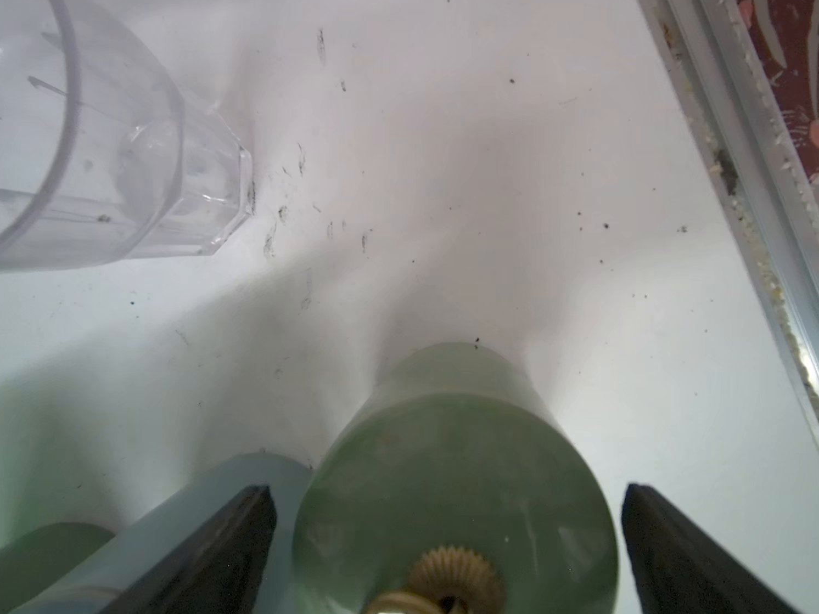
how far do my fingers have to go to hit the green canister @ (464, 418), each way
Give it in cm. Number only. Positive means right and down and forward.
(+0.4, -2.7, +0.1)
